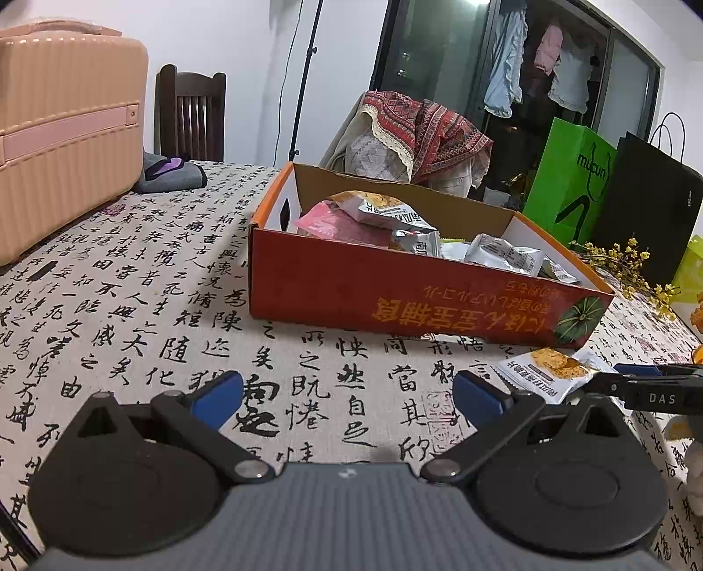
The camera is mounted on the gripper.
Is the point at (264,320) less than 40 cm away from where the picture was taken?
Answer: Yep
What is the Euclidean distance between the table near (132,308) and the wooden chair near (191,117) in cm? Round it.
Answer: 83 cm
which is nearer, the wooden chair near (191,117) or the table near (132,308)
Answer: The table
